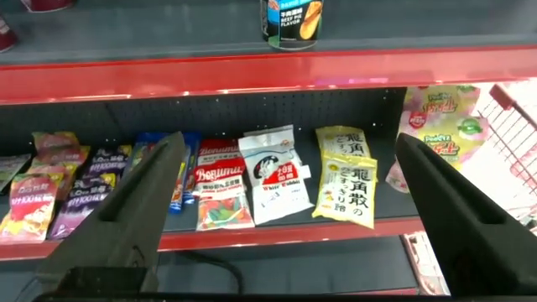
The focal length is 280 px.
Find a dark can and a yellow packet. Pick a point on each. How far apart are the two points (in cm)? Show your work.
Dark can: at (294, 15), depth ≈ 27.2 cm
Yellow packet: at (346, 200), depth ≈ 62.5 cm
Offset across the image ≈ 28.4 cm
Depth offset = 62.5 - 27.2 = 35.3 cm
Distance = sqrt(offset across the image^2 + depth offset^2) = sqrt(28.4^2 + 35.3^2) = 45.3 cm
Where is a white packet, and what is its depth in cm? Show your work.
Location: (267, 149)
Opposite edges: (262, 134), (284, 216)
Size in pixels = sqrt((284 - 262)^2 + (216 - 134)^2) = 85 px
Physical size ≈ 20.7 cm
Distance = focal length * physical size / size in pixels = 280 * 20.7 / 85 = 68.2 cm
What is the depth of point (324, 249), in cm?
97.7
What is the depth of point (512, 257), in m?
0.069
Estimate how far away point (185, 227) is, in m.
0.609
